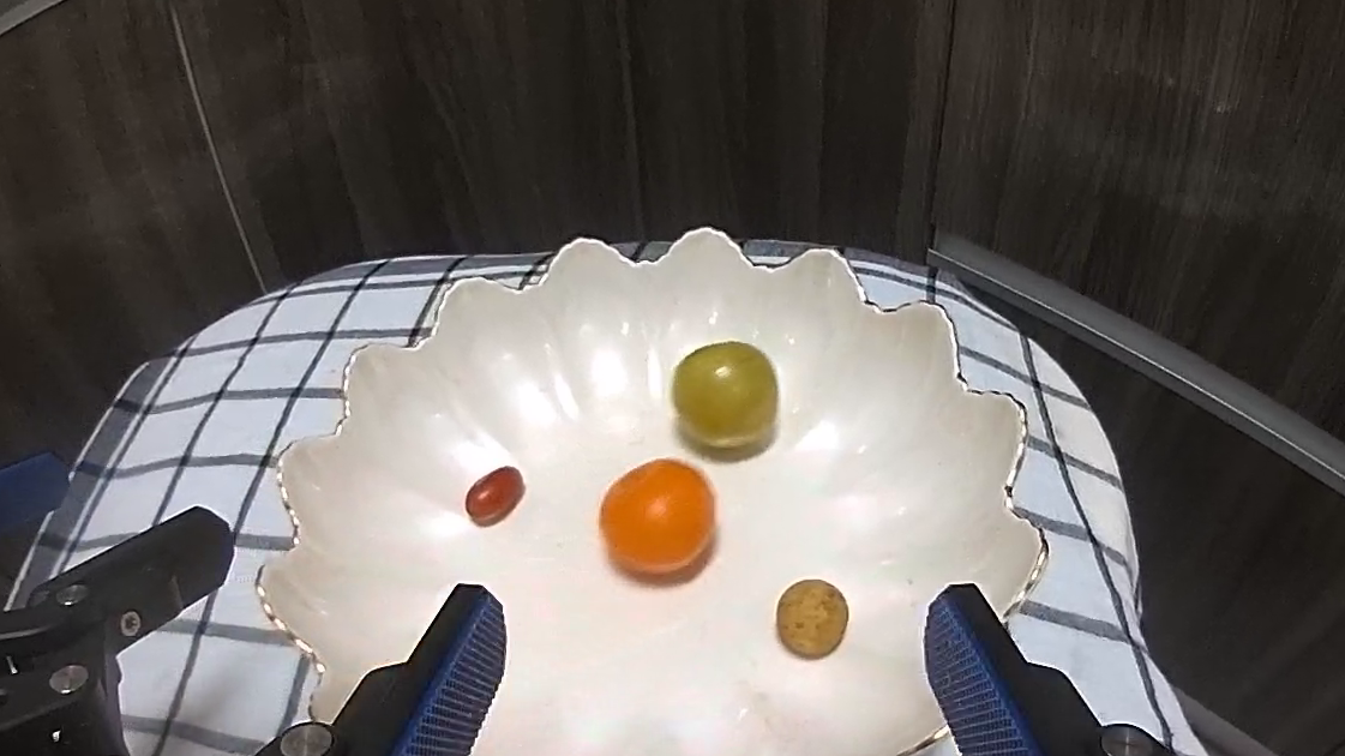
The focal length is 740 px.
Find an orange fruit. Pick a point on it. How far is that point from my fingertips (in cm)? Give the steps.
Where the fingertips would meet: pixel (724, 593), depth ~ 12.9 cm
Orange fruit: pixel (658, 517), depth ~ 26.5 cm
Forward = object depth - fingertip depth = 26.5 - 12.9 = 13.6 cm
Right of the fingertips ~ -2.3 cm
Down from the fingertips ~ 1.0 cm
Straight-line distance = sqrt(forward**2 + right**2 + down**2) = sqrt(13.6**2 + (-2.3)**2 + 1.0**2) = 13.8 cm
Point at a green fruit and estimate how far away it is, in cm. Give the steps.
Pixel: (726, 395)
Edges: (715, 344), (737, 458)
Size in pixels = sqrt((737 - 715)**2 + (458 - 344)**2) = 116 px
True size ~ 5.2 cm
Distance = focal length * true size / size in pixels = 740 * 5.2 / 116 = 33.2 cm
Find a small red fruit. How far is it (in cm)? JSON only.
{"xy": [496, 493], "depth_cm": 30.8}
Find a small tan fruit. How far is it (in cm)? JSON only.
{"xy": [814, 619], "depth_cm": 24.7}
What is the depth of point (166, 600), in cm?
11.2
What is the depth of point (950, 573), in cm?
25.3
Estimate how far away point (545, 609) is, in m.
0.28
